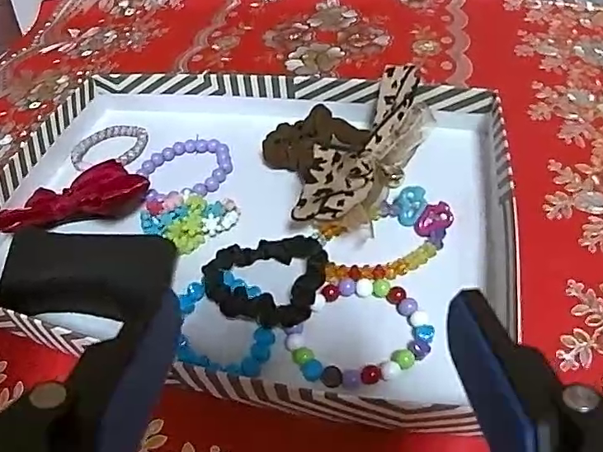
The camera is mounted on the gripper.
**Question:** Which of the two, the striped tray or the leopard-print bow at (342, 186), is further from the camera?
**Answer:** leopard-print bow

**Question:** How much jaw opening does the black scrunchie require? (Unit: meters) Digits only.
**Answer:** 0.065

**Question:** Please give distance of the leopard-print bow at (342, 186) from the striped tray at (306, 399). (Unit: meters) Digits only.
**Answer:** 0.122

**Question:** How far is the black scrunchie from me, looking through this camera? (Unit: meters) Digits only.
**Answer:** 0.250

